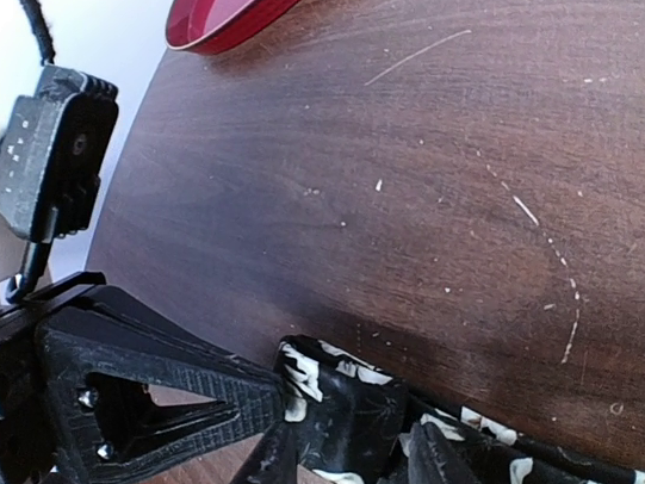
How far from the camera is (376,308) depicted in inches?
5.71

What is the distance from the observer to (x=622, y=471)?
75mm

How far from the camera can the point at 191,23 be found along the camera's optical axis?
1.221 feet

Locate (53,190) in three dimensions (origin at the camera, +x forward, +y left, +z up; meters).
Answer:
(0.103, 0.082, 0.015)

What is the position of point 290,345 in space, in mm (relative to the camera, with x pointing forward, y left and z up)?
(133, 11, -35)

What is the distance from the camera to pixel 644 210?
9.0cm

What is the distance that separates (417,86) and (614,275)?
0.107 meters

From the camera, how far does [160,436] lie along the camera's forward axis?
0.124 m

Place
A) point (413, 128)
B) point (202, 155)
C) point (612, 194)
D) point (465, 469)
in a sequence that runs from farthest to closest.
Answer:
point (202, 155) > point (413, 128) > point (612, 194) > point (465, 469)

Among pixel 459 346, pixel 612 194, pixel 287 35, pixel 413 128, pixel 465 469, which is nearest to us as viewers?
pixel 465 469

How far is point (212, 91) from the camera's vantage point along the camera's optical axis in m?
0.285

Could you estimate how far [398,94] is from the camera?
162 mm

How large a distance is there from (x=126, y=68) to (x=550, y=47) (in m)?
0.470

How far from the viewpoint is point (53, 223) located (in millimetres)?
106

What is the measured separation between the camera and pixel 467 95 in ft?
0.457

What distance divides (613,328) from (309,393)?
3.62 inches

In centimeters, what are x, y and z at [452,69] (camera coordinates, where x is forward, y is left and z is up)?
(14.7, -5.2, 6.9)

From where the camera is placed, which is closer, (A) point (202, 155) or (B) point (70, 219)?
(B) point (70, 219)

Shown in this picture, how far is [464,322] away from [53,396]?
13.3 cm

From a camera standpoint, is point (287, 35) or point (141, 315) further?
point (287, 35)

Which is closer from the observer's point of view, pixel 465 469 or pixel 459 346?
pixel 465 469

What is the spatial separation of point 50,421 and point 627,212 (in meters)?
0.189

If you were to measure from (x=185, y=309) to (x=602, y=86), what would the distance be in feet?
0.770
